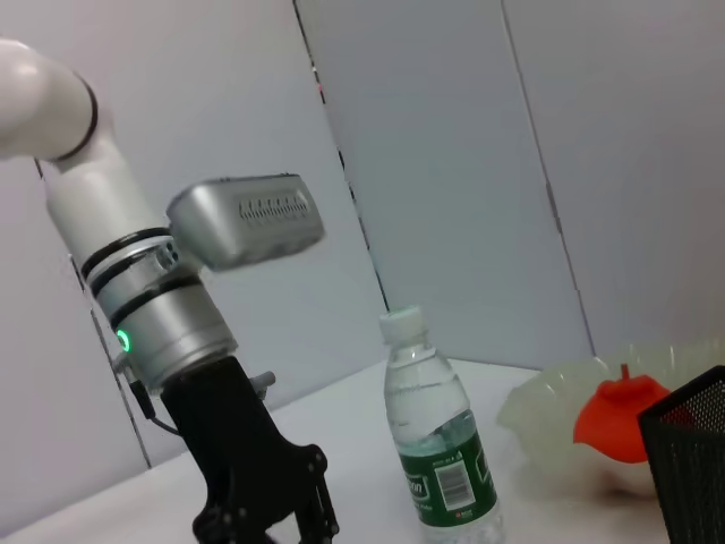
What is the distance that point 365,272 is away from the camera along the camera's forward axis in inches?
41.62

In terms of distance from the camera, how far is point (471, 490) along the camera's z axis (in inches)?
18.65

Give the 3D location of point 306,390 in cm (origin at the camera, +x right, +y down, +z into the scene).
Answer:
(-9.4, 17.3, 101.6)

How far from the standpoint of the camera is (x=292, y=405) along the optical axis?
3.239ft

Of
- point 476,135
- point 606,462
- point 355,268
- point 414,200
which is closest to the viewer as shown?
point 606,462

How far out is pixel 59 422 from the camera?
86.7 centimetres

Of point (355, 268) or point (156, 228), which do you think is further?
point (355, 268)

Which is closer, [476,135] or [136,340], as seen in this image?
[136,340]

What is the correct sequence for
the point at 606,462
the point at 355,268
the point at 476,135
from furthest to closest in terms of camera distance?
the point at 355,268 > the point at 476,135 > the point at 606,462

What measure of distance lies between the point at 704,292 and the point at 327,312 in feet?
1.838

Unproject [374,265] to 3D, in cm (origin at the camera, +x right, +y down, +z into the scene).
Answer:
(0.7, -1.3, 106.0)

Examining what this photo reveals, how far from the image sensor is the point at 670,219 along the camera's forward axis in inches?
23.50

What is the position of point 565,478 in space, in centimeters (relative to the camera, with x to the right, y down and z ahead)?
(15.2, 15.9, 53.5)

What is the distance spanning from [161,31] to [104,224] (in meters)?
0.591

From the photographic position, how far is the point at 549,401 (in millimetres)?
613

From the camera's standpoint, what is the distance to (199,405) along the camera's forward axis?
0.395m

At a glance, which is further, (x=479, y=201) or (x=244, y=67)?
(x=244, y=67)

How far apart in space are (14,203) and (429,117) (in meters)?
0.516

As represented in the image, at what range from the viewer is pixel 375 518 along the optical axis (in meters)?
0.584

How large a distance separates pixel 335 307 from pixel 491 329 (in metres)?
0.264

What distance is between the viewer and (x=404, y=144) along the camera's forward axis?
88.9 centimetres

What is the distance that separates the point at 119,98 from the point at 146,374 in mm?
601

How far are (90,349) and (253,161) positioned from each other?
1.093 feet
